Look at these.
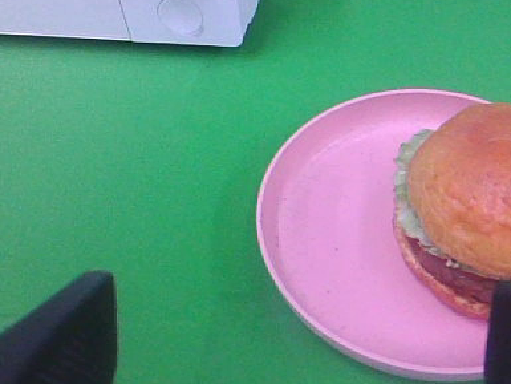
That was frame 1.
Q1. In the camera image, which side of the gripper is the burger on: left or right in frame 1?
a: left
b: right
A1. b

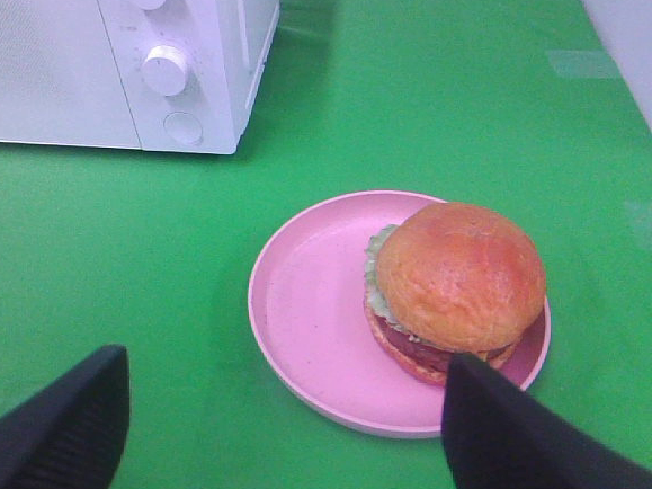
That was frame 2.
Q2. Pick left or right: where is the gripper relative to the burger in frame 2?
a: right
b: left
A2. b

